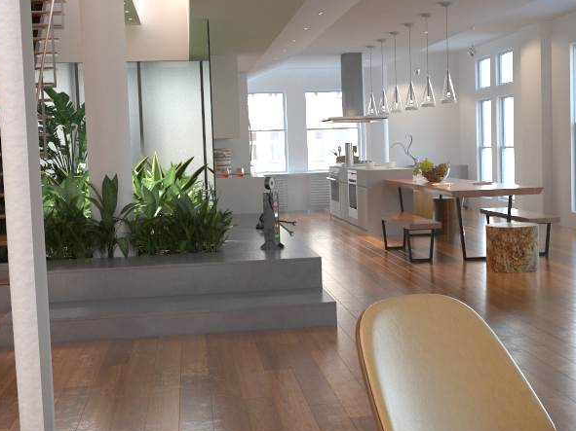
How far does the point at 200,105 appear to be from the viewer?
1091cm

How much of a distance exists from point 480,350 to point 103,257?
15.3 feet

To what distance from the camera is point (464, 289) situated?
6.72 m

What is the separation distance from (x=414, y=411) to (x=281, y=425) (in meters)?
1.51

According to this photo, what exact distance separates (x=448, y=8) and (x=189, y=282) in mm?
4453

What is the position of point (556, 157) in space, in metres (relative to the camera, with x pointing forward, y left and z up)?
(11.28, -3.55, 0.77)

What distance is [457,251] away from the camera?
903cm

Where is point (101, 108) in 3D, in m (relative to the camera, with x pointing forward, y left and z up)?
(6.52, 1.39, 0.80)

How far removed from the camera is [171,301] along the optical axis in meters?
5.84

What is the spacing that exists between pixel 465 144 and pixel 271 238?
9.00 metres

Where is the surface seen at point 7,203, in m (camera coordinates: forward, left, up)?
(2.59, 0.83, 0.03)

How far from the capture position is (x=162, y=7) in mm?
10682

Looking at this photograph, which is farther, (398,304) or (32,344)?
(32,344)

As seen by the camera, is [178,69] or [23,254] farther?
[178,69]

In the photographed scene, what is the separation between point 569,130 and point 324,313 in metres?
6.49

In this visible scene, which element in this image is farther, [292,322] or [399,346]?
[292,322]

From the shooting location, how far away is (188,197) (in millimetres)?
6752

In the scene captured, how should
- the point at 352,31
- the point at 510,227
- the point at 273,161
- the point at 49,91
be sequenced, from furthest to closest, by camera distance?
1. the point at 273,161
2. the point at 352,31
3. the point at 49,91
4. the point at 510,227

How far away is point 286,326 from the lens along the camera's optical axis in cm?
556

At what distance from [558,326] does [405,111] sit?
10217 mm

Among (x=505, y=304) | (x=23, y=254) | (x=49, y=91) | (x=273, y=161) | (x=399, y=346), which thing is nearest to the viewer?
(x=399, y=346)

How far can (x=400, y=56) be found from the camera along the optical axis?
13701 mm

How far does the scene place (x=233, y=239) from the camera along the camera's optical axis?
7.51 meters
